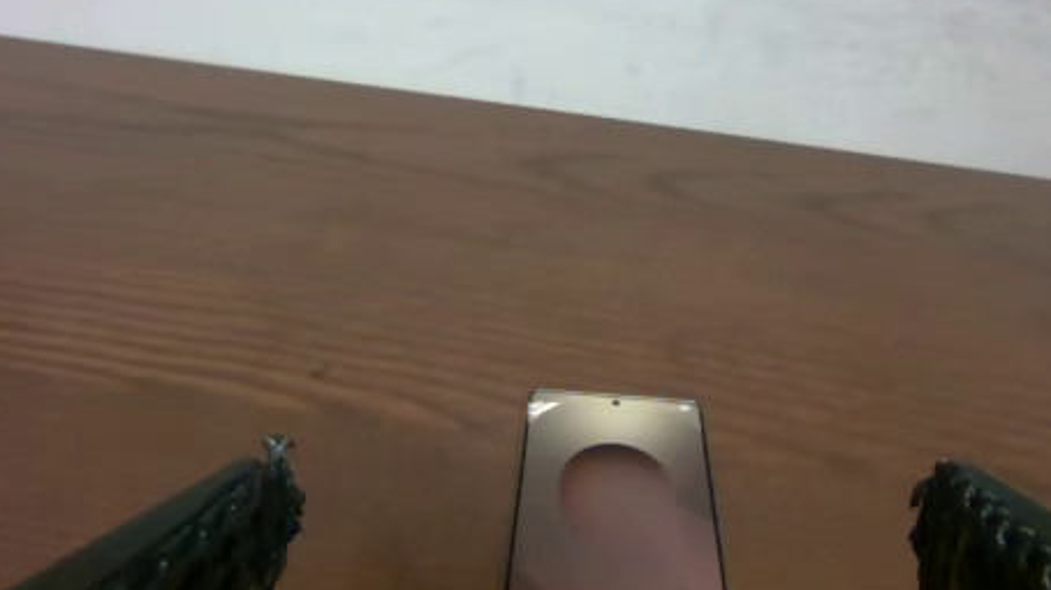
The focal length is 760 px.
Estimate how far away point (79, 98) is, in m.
0.526
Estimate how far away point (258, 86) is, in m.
0.580
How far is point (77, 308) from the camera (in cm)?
34.5
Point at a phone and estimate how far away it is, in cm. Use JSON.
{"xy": [614, 581], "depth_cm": 26.6}
